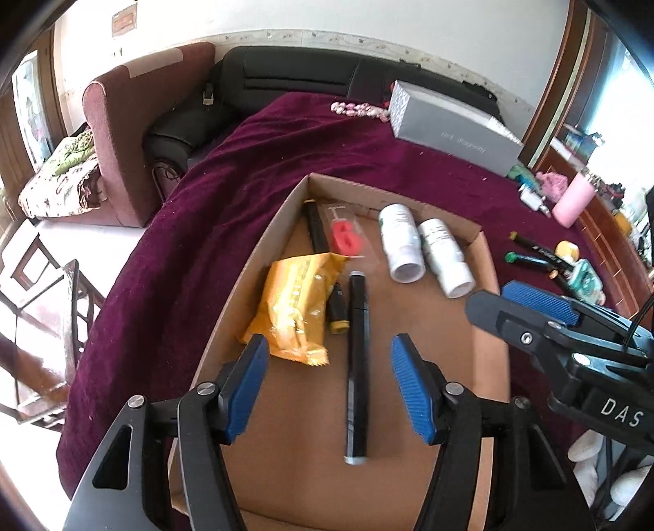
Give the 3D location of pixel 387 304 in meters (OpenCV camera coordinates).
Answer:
(0.048, 0.023, 0.198)

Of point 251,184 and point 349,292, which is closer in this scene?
point 349,292

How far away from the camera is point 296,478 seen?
11.7cm

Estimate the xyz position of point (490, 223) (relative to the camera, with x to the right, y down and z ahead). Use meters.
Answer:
(0.240, -0.078, 0.308)

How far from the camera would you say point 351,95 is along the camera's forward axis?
3.538 ft

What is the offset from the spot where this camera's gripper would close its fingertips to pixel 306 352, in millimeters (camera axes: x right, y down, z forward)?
(-12, 10, 11)

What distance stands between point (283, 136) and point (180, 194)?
168 millimetres

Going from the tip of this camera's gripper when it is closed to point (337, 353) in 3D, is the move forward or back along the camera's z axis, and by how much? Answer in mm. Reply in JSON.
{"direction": "forward", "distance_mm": 38}

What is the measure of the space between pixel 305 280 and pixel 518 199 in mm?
497

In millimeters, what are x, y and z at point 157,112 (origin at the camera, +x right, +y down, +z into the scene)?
(-833, -801, 816)

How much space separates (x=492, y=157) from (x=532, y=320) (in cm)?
50.2

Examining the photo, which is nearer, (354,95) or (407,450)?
(407,450)

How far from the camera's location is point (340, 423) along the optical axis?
0.142m

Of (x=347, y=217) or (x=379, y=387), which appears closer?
(x=379, y=387)

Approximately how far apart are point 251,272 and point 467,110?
0.649m

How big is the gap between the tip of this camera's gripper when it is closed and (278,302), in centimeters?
4.7

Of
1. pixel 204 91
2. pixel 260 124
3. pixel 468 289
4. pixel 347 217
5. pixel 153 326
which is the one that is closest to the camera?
pixel 153 326

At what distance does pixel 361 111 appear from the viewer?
466 mm

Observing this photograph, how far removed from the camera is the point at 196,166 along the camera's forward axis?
10.39 inches

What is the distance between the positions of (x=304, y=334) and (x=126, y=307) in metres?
0.150

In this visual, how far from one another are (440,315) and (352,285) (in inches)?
3.26

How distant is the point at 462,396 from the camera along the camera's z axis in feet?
0.224

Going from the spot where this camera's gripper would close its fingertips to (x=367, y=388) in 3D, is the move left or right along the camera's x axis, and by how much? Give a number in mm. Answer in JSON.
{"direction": "right", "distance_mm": 25}

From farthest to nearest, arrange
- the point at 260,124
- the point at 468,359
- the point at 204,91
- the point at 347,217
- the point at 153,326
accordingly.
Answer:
the point at 204,91 > the point at 260,124 > the point at 347,217 > the point at 468,359 > the point at 153,326

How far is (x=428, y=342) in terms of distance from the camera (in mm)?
183

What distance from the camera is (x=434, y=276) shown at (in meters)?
0.223

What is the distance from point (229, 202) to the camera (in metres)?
0.247
